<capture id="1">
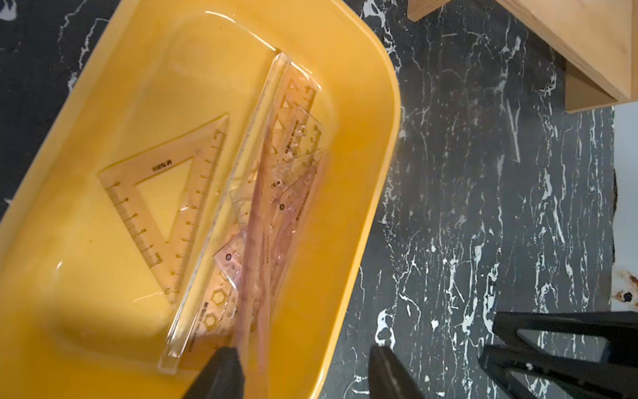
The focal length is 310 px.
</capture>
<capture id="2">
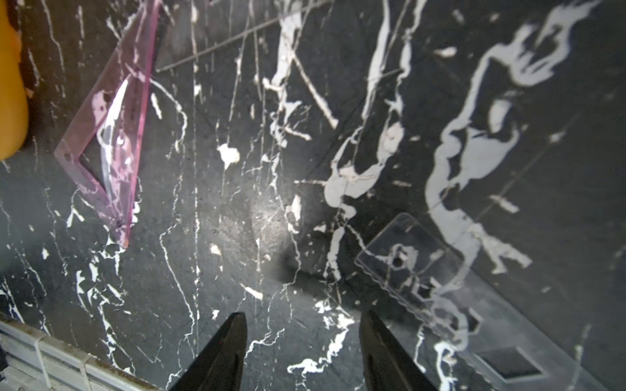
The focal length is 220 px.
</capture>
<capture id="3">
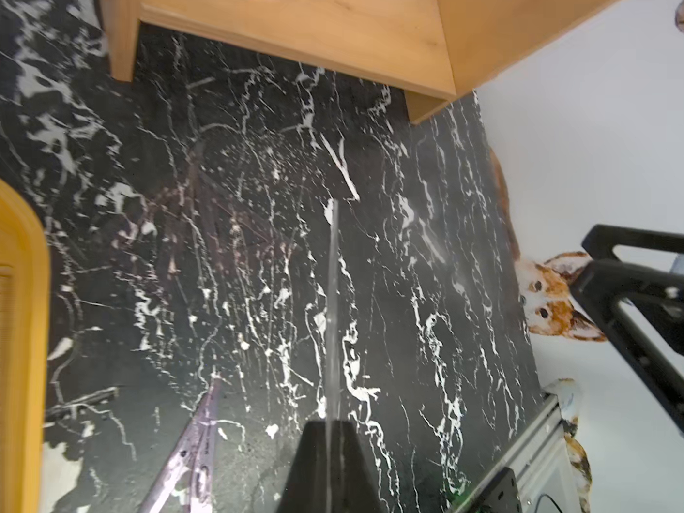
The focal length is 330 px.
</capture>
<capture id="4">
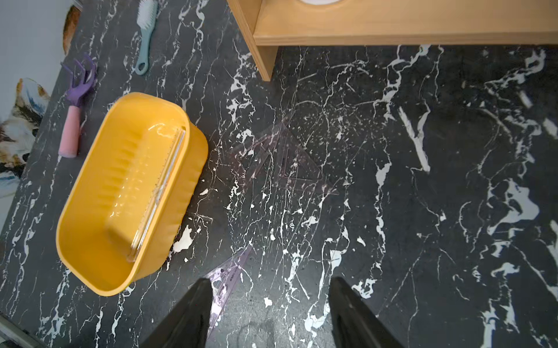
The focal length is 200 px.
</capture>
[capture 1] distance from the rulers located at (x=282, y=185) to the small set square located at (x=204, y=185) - 5.5 cm
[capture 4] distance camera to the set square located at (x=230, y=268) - 27.3 cm
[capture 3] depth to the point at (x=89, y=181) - 22.3 cm
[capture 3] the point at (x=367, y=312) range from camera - 36.3 cm
